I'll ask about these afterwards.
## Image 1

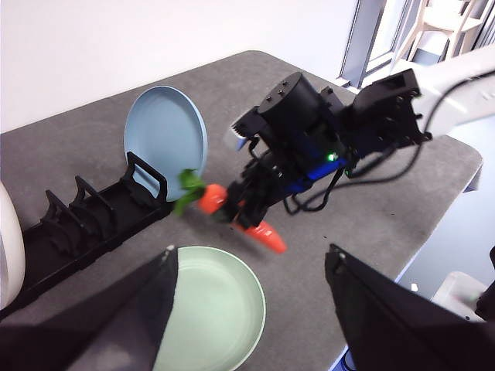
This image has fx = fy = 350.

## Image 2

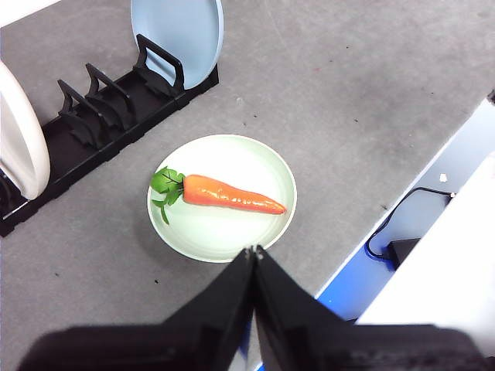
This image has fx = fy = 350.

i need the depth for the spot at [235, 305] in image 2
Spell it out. Nine centimetres
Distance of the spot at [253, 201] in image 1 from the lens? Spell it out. Forty-seven centimetres
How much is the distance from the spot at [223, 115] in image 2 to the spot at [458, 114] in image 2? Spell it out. Thirty-nine centimetres
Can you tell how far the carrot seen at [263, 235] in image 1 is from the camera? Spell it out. Fifty-three centimetres
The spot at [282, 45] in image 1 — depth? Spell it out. One hundred thirty-seven centimetres
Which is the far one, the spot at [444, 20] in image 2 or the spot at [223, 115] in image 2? The spot at [444, 20] in image 2
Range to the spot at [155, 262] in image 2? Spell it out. Forty-five centimetres
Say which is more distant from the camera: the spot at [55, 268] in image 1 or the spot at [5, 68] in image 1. The spot at [5, 68] in image 1
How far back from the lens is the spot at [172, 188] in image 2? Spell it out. Forty-eight centimetres
